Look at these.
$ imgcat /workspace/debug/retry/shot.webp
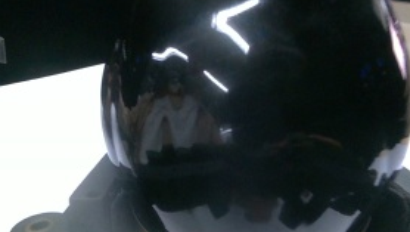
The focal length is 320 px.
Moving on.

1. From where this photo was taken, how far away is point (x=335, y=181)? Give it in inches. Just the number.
2.1
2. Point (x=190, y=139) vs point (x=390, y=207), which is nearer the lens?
point (x=190, y=139)
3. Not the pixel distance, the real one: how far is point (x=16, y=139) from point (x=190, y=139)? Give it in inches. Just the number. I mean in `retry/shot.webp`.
14.3
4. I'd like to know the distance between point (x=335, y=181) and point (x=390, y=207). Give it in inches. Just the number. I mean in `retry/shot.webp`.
1.2
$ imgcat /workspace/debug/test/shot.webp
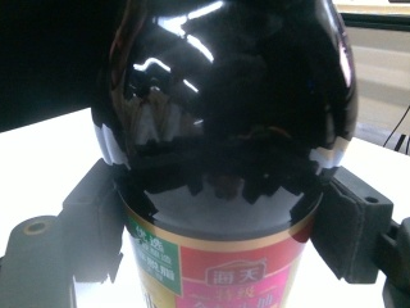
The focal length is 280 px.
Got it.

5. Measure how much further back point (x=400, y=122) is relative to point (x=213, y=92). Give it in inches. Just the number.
46.0
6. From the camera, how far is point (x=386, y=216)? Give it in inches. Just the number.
2.8
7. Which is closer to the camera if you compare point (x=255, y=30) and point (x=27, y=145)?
point (x=255, y=30)
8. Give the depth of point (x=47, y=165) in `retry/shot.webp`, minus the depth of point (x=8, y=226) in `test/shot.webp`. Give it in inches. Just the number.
2.9
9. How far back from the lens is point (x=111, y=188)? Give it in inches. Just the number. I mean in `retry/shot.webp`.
3.0
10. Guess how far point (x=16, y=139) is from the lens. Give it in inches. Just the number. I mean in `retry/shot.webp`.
13.9
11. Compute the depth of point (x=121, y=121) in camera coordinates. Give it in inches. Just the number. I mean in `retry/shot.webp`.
2.4
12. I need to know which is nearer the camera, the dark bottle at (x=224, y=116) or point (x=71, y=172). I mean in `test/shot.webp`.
dark bottle at (x=224, y=116)
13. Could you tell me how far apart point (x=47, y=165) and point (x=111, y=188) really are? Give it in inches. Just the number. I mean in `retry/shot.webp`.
10.6
